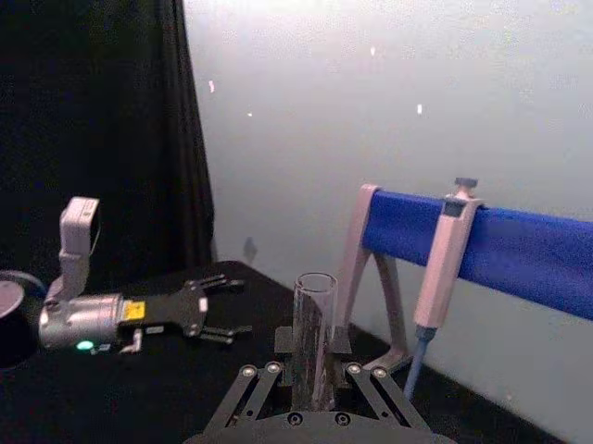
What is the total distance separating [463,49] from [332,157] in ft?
0.86

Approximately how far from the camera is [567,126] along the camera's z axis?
34.8 centimetres

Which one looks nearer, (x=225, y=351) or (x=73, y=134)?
(x=225, y=351)

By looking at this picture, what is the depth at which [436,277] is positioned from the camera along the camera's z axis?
31.6cm

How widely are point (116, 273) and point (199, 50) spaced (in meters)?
0.64

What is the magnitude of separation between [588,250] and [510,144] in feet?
0.57

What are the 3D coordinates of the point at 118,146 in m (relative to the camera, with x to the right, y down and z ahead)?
(-0.455, -0.196, 0.937)

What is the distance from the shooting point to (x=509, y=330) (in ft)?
1.41

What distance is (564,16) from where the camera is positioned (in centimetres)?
33.4

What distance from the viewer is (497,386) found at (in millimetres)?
452

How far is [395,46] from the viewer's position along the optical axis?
0.48 meters

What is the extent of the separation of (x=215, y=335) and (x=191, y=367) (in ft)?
0.51

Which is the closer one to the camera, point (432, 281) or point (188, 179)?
point (432, 281)

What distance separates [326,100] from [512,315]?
0.42 m

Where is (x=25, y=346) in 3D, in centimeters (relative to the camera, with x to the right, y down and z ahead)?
(-28.0, 13.0, 37.6)

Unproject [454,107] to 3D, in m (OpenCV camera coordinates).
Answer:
(0.192, -0.138, 0.435)

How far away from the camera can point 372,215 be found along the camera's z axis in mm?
421

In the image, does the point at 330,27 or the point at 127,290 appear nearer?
the point at 330,27

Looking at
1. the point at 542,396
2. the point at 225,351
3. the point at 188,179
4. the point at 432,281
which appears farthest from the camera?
the point at 188,179

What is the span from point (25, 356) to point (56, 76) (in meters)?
0.71

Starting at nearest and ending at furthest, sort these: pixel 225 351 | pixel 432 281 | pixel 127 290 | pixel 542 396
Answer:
pixel 432 281, pixel 542 396, pixel 225 351, pixel 127 290

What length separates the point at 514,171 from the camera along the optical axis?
0.39 m

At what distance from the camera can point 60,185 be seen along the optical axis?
87.7 cm
